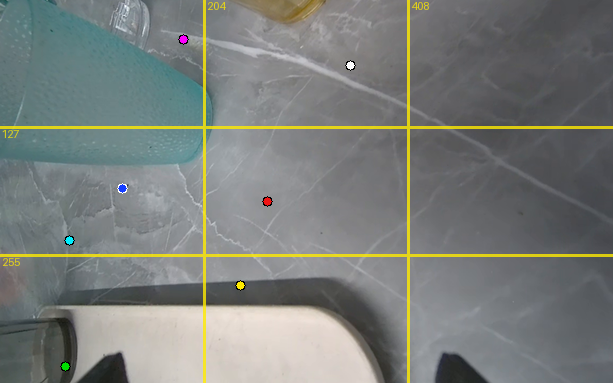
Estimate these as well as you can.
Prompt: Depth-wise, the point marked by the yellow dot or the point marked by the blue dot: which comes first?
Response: the point marked by the yellow dot

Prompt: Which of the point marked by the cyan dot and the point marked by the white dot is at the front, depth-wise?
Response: the point marked by the white dot

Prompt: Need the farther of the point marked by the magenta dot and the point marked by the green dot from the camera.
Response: the point marked by the green dot

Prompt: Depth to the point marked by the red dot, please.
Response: 212 mm

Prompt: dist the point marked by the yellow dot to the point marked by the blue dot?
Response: 162 mm

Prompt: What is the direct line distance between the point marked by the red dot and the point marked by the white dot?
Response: 85 mm

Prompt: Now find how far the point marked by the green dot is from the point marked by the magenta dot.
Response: 292 mm

